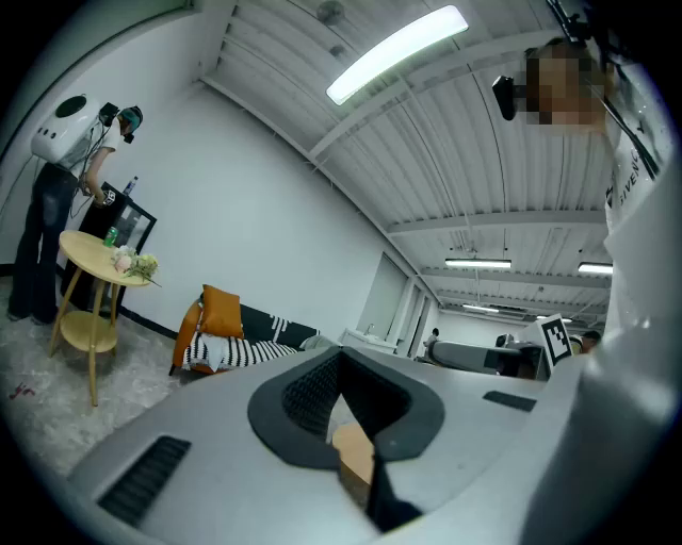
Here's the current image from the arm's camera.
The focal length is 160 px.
Point (403,208) has a depth from the camera of 2.4m.
The range from the camera to point (269,139) is 1.7m.
distance from point (278,328) to point (440,208) is roughly 2.7m
The distance from the camera to point (278,328) is 1.8m.
